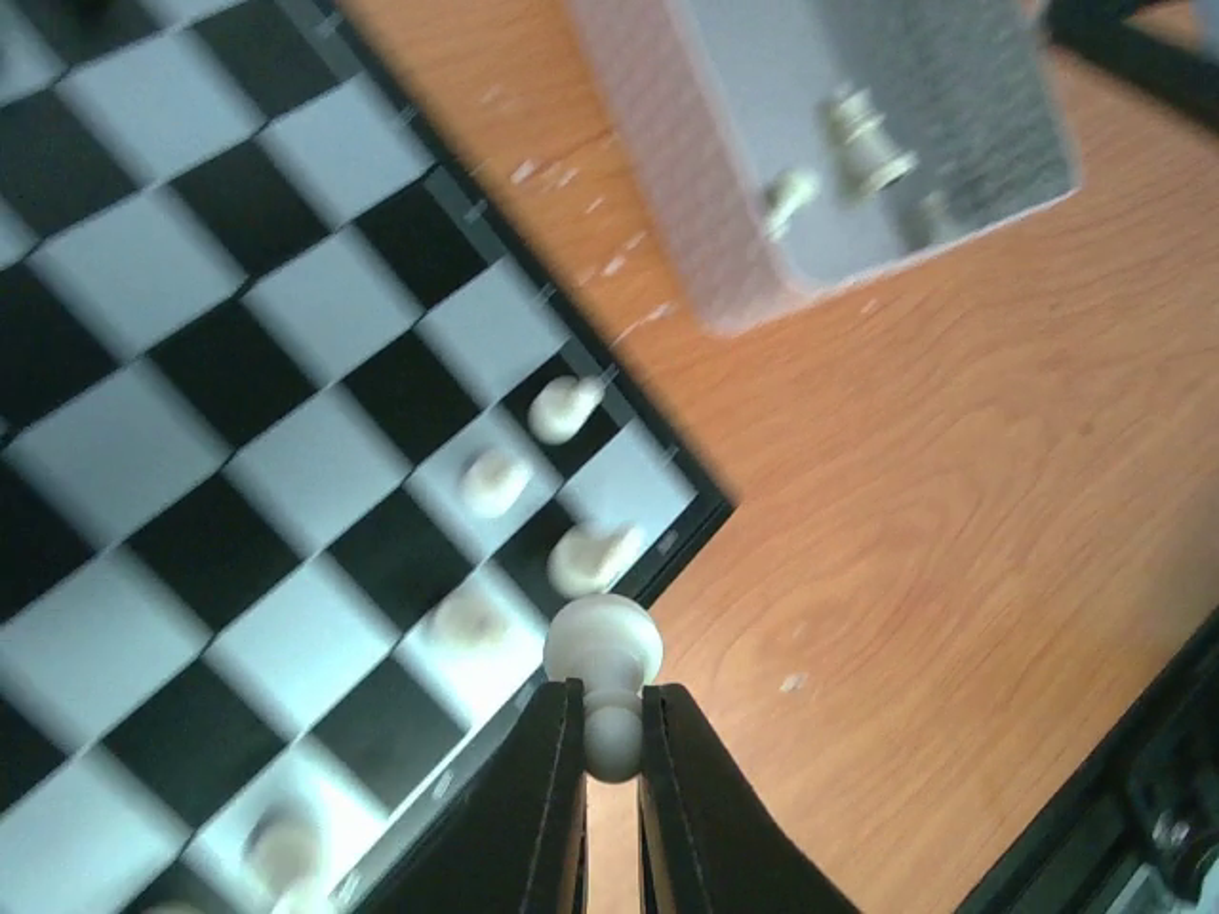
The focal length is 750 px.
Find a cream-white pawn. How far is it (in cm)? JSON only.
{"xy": [568, 400], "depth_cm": 21.8}
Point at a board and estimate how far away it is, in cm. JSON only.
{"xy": [277, 318], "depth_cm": 19.3}
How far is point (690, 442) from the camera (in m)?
0.244
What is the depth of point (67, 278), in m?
0.174
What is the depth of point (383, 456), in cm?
20.0
